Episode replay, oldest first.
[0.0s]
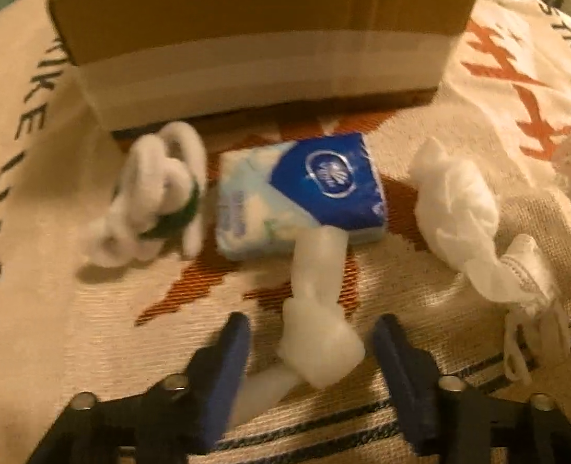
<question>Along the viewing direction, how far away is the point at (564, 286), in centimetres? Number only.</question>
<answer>11.5</answer>
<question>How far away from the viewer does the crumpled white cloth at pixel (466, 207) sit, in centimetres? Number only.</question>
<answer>10.8</answer>
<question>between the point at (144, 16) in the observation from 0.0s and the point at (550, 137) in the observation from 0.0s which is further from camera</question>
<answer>point at (550, 137) in the observation from 0.0s</answer>
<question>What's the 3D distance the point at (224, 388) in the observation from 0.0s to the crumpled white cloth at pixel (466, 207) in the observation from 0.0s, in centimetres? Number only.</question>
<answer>10.4</answer>
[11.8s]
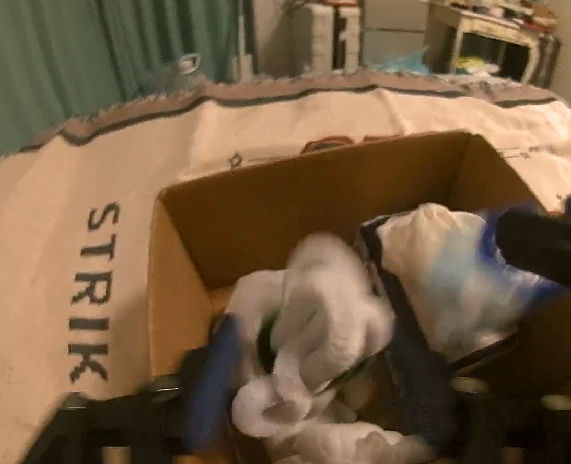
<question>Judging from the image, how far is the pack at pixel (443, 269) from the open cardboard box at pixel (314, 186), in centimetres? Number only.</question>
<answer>9.2</answer>
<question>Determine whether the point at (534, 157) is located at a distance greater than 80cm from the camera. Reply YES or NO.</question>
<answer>NO</answer>
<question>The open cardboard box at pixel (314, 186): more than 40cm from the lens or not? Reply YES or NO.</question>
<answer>NO</answer>
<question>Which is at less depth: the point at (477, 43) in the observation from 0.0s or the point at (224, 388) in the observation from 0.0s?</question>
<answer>point at (224, 388) in the observation from 0.0s</answer>
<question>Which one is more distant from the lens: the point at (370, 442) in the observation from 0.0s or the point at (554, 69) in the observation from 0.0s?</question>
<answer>point at (554, 69) in the observation from 0.0s</answer>
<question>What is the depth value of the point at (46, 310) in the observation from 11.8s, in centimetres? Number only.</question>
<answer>23.4</answer>
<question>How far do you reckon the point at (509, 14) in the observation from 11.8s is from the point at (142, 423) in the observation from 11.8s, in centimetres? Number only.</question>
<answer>250.6</answer>
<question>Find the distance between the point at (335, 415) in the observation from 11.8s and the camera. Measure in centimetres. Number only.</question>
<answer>17.0</answer>
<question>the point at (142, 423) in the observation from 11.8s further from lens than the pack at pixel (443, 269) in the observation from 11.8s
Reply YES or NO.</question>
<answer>NO</answer>
